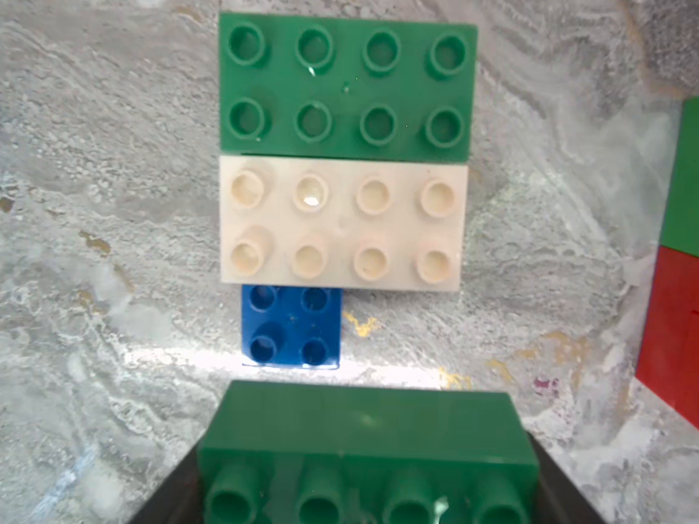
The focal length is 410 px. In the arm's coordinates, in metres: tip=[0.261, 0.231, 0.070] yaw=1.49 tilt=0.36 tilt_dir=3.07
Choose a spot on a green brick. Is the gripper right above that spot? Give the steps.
Green brick: pixel (337, 88)
Going straight down, the gripper lands at: (362, 456)
Error right in the picture: about -0.007 m
Error up in the picture: about 0.080 m
Picture right, in the arm's axes = (cos(yaw), sin(yaw)) = (cos(1.49), sin(1.49)) = (0.081, 0.997)
Picture up, in the arm's axes = (-sin(yaw), cos(yaw)) = (-0.997, 0.081)
Move = error right * picture right + error up * picture up = -0.007 * (0.081, 0.997) + 0.080 * (-0.997, 0.081) = (-0.080, 0.000) m
Goal = tip + move = (0.261, 0.231) + (-0.080, 0.000) = (0.181, 0.231) m
Length of the move = sqrt((-0.080)^2 + 0.000^2) = 0.080 m
Lined up (within 0.02 m)? 0.080 >= 0.02, so no
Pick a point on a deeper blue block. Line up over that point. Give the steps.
Deeper blue block: pixel (292, 318)
Going straight down, the gripper lands at: (362, 456)
Error right in the picture: about -0.023 m
Error up in the picture: about 0.018 m
Picture right, in the arm's axes = (cos(yaw), sin(yaw)) = (cos(1.49), sin(1.49)) = (0.081, 0.997)
Picture up, in the arm's axes = (-sin(yaw), cos(yaw)) = (-0.997, 0.081)
Move = error right * picture right + error up * picture up = -0.023 * (0.081, 0.997) + 0.018 * (-0.997, 0.081) = (-0.020, -0.021) m
Goal = tip + move = (0.261, 0.231) + (-0.020, -0.021) = (0.241, 0.210) m
Length of the move = sqrt((-0.020)^2 + (-0.021)^2) = 0.029 m
Lined up to begin with (within 0.02 m)? 0.029 >= 0.02, so no
